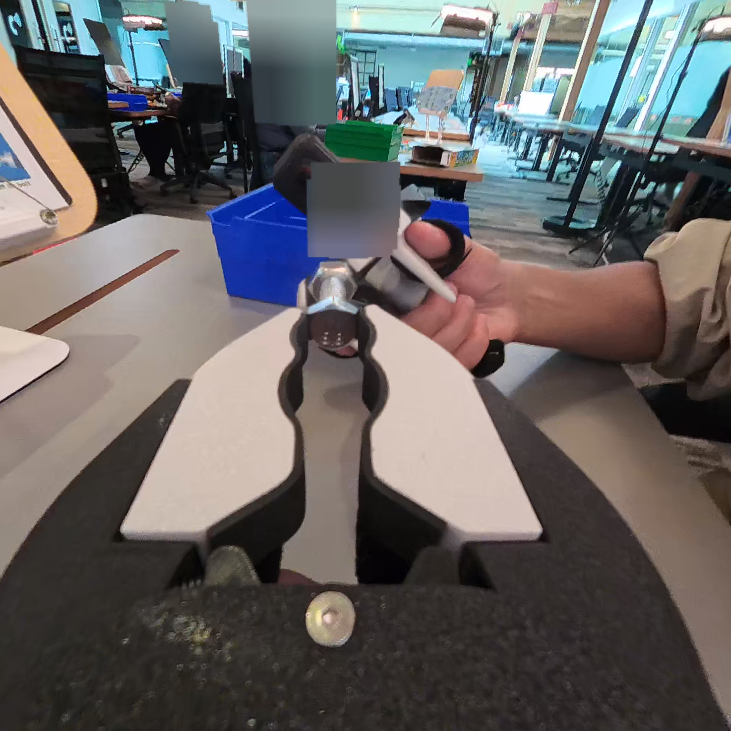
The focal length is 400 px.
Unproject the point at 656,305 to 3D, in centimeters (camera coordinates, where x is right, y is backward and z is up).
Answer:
(26.3, -38.5, 5.9)

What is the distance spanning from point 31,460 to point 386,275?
0.269 meters

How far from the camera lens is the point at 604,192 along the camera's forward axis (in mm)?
4061

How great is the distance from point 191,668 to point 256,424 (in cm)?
4.2

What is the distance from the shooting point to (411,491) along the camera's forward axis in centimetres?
7.1

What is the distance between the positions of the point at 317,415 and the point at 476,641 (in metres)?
0.281

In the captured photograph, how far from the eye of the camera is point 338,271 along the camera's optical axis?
0.147 meters

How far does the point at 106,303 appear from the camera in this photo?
43.6cm

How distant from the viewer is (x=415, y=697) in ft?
0.151

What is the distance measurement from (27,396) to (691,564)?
47.5cm

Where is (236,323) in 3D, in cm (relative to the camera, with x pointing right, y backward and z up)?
(-14.6, -42.9, 5.0)

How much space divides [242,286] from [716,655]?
46.9 cm

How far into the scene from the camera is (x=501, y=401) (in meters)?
0.091

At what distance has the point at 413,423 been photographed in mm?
84

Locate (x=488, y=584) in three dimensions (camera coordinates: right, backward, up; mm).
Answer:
(17, -61, -31)

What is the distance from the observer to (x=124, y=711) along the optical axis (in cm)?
4.3

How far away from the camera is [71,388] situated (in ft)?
1.043
